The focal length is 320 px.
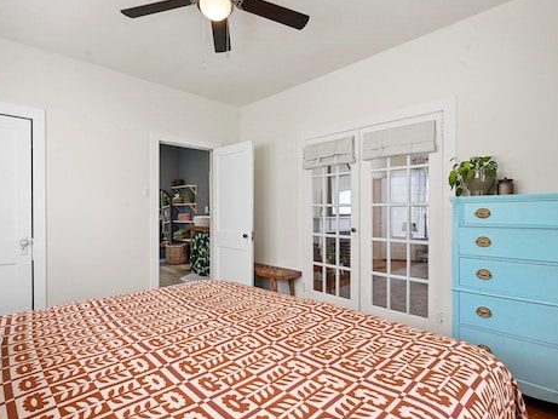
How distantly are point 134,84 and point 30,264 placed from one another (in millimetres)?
2045

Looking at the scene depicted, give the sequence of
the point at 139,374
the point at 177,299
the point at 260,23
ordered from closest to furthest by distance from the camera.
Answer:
the point at 139,374 < the point at 177,299 < the point at 260,23

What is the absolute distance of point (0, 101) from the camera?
2.65 metres

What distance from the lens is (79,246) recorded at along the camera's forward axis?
303 cm

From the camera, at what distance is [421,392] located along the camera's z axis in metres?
0.90

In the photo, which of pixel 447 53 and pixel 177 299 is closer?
pixel 177 299

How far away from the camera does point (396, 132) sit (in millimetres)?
2889

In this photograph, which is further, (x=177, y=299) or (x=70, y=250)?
(x=70, y=250)

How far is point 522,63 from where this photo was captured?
2.26m

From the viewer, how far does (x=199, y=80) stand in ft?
11.7

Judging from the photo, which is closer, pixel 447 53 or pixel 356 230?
pixel 447 53

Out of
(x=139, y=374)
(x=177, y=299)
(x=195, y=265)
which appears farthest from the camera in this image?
(x=195, y=265)

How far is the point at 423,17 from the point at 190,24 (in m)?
1.79

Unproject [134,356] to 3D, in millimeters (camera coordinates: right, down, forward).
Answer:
(-508, 519, 1117)

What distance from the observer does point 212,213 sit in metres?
4.29

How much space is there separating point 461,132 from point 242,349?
2.35 meters

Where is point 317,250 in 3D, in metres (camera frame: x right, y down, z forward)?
(0.43, 0.46, 3.60)

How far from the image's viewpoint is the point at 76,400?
86 cm

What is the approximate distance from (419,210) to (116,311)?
2.41 metres

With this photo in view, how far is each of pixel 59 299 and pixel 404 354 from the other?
303cm

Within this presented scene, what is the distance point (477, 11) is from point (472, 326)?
7.39ft

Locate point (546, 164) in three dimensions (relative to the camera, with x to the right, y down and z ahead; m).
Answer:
(1.78, -0.30, 2.16)

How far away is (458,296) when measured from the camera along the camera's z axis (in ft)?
7.02
